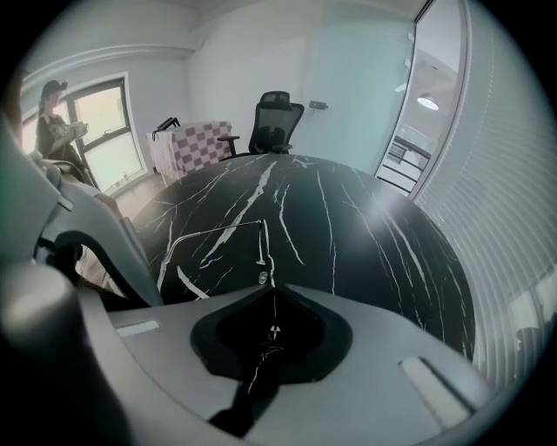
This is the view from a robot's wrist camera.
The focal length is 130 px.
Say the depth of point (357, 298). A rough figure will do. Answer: 14 centimeters.
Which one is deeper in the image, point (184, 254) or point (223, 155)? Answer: Point (223, 155).
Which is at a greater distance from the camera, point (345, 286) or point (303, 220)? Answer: Point (303, 220).
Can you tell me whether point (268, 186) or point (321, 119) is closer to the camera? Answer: Point (268, 186).
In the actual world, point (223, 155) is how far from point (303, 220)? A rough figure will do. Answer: 139 centimeters.
